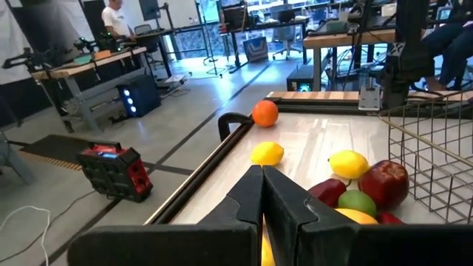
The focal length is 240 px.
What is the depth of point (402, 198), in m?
0.34
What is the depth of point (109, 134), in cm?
302.7
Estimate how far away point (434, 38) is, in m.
1.71
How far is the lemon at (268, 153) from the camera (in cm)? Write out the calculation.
Actual size: about 6.7 cm
Opposite edges: (251, 153), (283, 153)
Size in pixels = 283 - 251 = 32 px
Depth = focal length * actual size / size in pixels = 240 * 6.7 / 32 = 50.2 cm
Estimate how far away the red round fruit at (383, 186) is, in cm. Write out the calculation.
Actual size: about 6.2 cm
Opposite edges: (372, 198), (403, 167)
Size in pixels = sqrt((403 - 372)^2 + (198 - 167)^2) = 44 px
Depth = focal length * actual size / size in pixels = 240 * 6.2 / 44 = 33.8 cm
